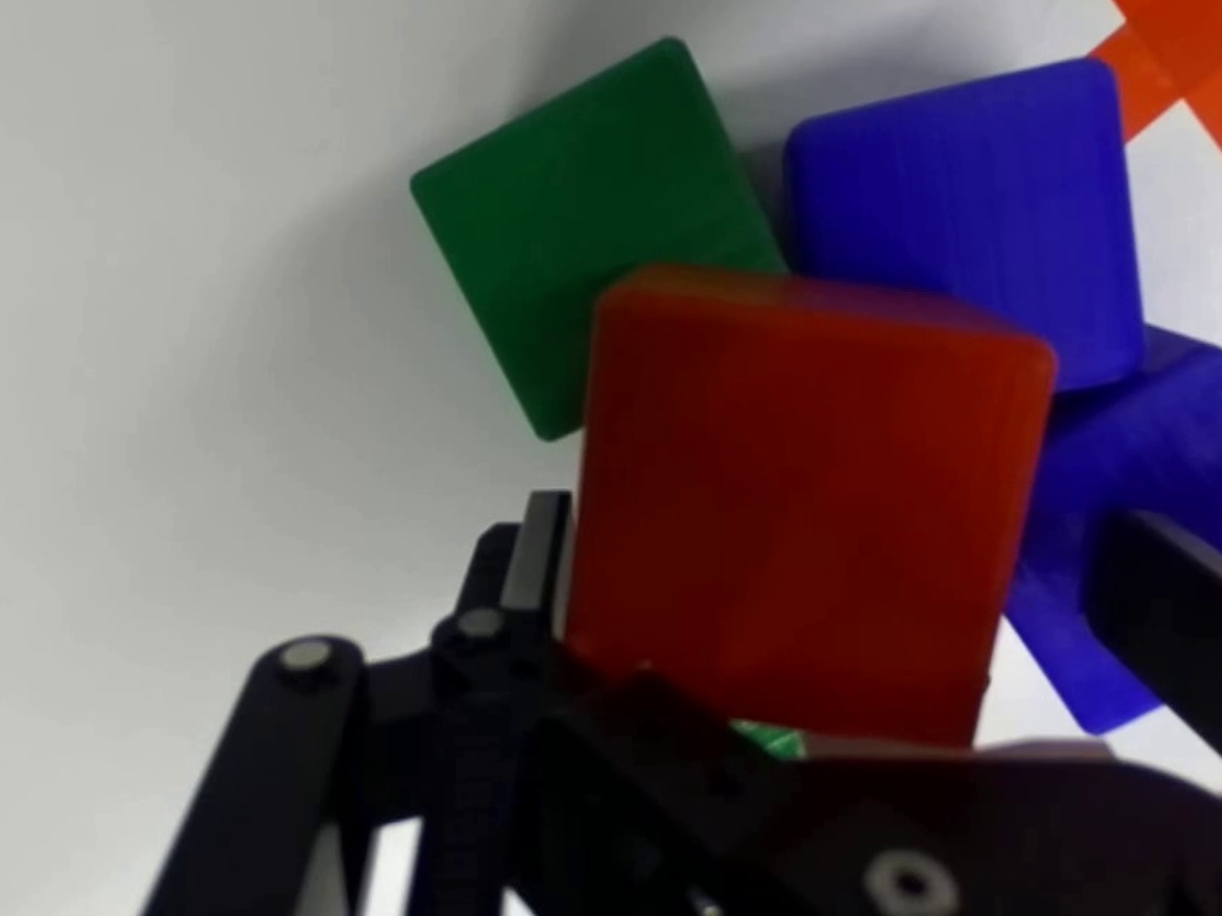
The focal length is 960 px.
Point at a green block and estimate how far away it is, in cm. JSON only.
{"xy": [596, 191], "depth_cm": 15.1}
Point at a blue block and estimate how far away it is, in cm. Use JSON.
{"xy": [958, 188], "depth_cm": 14.4}
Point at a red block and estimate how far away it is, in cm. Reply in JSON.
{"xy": [815, 408], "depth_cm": 10.5}
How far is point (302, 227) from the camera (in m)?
0.211
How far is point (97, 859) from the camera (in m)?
0.256
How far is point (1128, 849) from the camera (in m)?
0.078
